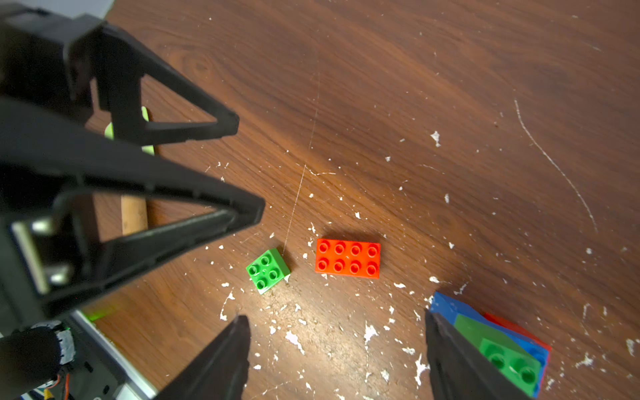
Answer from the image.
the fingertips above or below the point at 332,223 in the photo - below
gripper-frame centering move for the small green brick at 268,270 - left by 3 in / down by 3 in
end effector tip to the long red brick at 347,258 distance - 5 in
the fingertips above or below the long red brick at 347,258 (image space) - below
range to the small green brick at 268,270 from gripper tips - 6 in
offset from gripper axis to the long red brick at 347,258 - right by 1 in / down by 2 in
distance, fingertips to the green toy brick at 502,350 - 4 in
